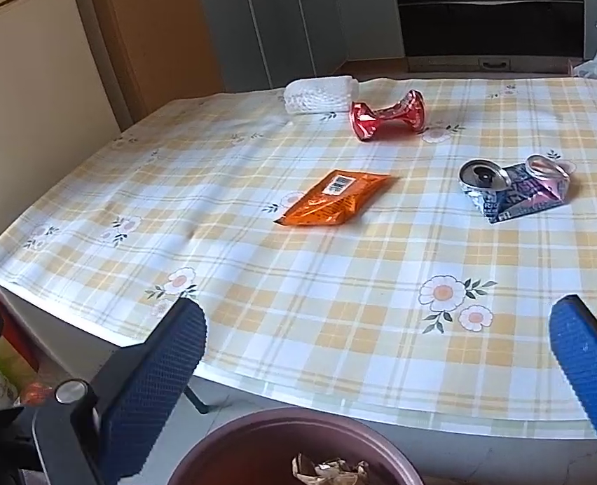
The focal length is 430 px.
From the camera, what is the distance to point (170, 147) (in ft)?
2.384

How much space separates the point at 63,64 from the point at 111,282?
0.594m

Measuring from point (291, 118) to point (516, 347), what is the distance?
52.7cm

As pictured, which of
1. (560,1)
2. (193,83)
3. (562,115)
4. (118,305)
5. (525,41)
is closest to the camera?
(118,305)

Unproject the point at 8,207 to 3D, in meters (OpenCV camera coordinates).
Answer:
(-0.598, -0.045, 0.734)

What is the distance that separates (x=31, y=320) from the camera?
817 millimetres

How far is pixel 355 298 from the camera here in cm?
36.9

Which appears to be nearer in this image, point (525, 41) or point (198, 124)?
point (198, 124)

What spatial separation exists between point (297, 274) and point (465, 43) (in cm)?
186.8

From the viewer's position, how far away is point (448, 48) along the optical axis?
1.852m

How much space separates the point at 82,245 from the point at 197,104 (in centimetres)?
45.2

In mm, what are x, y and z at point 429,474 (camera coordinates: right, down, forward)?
(194, 391, 616)

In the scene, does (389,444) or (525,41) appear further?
(525,41)

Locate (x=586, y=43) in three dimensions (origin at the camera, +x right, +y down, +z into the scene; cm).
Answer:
(127.4, -88.0, 146.8)

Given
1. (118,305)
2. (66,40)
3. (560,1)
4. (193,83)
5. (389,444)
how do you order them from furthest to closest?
(560,1), (193,83), (66,40), (118,305), (389,444)

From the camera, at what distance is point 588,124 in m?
0.463

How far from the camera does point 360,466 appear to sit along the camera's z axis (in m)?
0.388

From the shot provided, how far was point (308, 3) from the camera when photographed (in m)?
1.687

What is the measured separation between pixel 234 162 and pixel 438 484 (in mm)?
578

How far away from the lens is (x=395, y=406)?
0.281 meters

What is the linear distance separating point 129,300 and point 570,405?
16.52 inches

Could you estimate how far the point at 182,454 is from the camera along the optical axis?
0.808 meters
